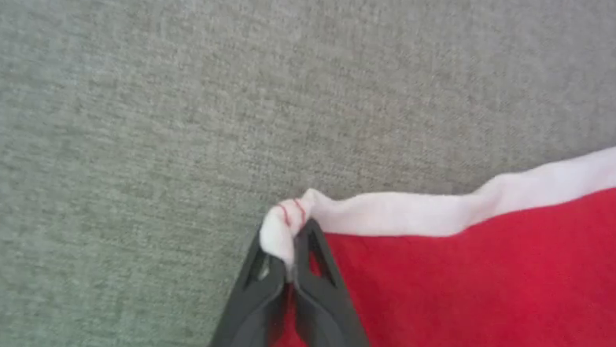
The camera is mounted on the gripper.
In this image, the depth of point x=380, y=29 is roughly 13 centimeters.
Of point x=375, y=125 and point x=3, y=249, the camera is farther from point x=375, y=125.
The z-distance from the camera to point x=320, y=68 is 12 centimeters.
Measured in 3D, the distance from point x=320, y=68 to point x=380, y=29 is 3 centimeters.
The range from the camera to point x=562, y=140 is 14 centimeters.
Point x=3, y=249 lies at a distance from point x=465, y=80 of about 14 centimeters.
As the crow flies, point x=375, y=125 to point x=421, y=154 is 2 centimeters.
